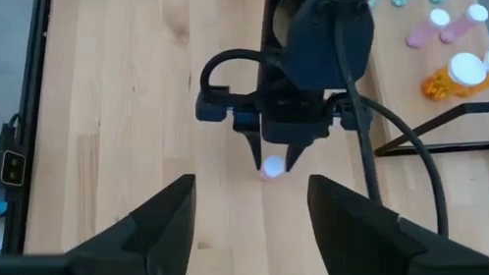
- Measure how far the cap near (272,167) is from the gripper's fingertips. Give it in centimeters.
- Approx. 31 centimeters
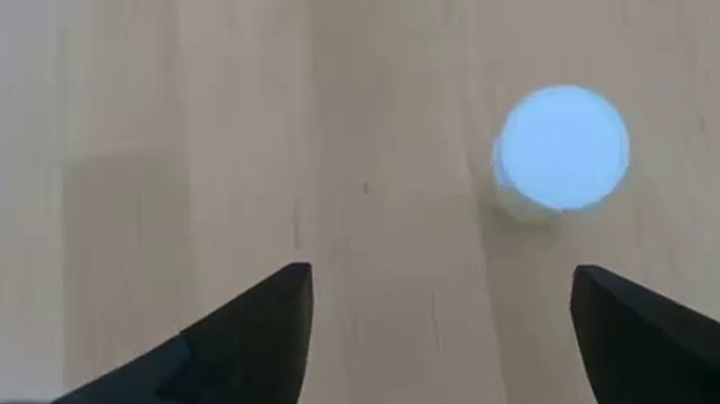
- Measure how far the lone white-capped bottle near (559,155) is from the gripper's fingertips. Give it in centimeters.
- Approx. 4 centimeters
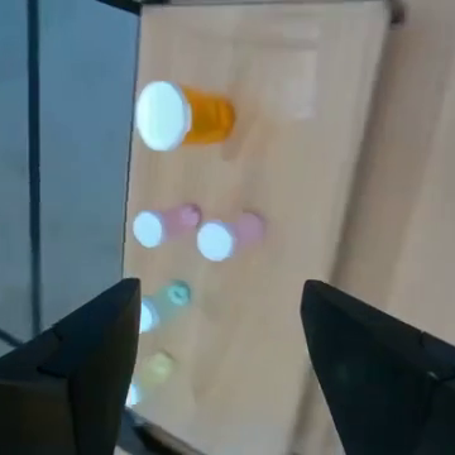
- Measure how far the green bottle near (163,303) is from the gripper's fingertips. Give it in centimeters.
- Approx. 25 centimeters
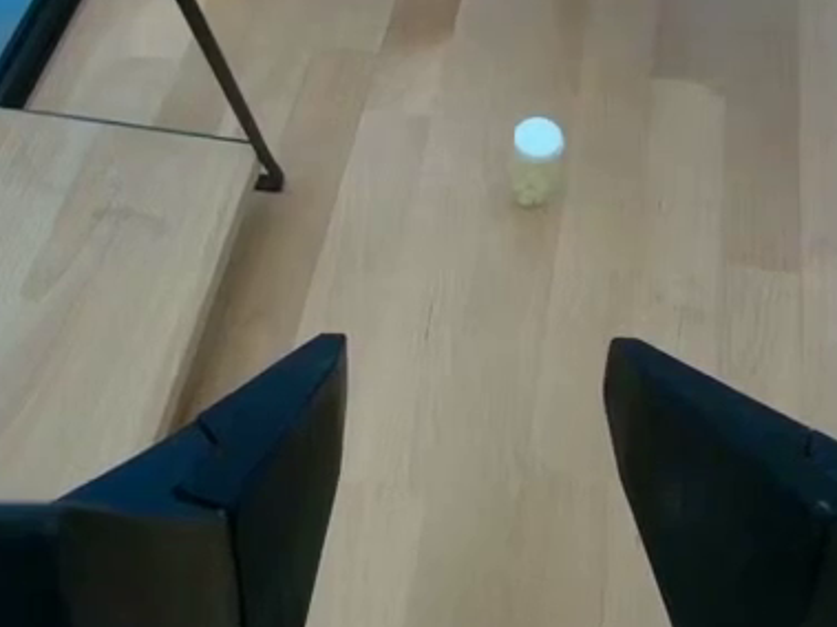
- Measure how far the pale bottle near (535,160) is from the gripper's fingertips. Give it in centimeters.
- Approx. 30 centimeters
